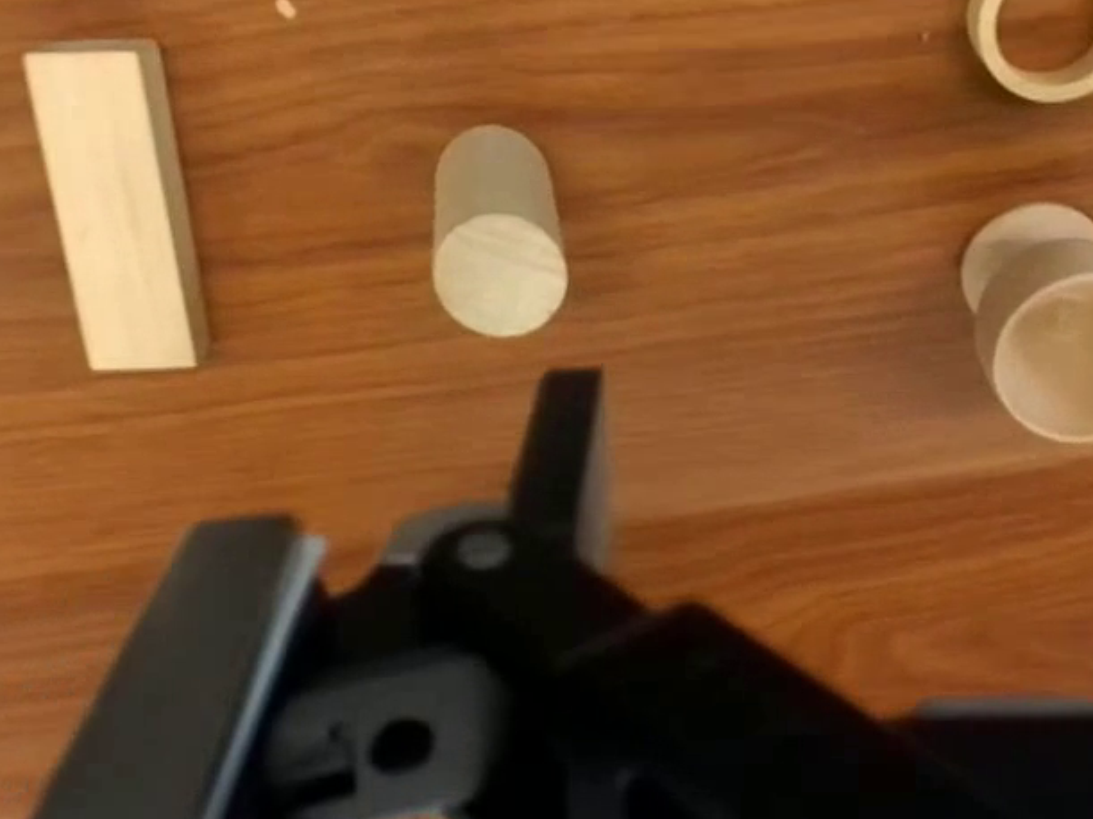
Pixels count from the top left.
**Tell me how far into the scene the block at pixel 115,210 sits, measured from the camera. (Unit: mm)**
355 millimeters.

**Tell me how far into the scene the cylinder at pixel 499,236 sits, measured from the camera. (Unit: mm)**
310 millimeters.

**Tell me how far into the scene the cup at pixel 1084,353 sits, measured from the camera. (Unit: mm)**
340 millimeters.

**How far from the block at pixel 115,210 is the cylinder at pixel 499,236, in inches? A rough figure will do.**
5 inches.

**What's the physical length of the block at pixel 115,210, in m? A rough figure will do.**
0.09 meters.

